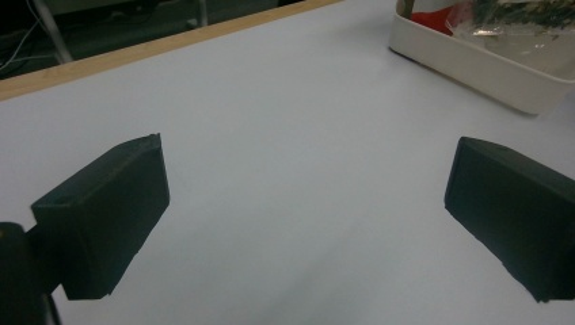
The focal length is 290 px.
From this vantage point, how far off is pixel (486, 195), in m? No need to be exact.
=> 0.08 m
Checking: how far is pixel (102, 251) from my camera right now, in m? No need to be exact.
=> 0.06 m
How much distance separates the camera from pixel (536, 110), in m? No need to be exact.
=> 0.34 m
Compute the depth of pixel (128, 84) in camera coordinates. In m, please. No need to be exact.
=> 0.31 m
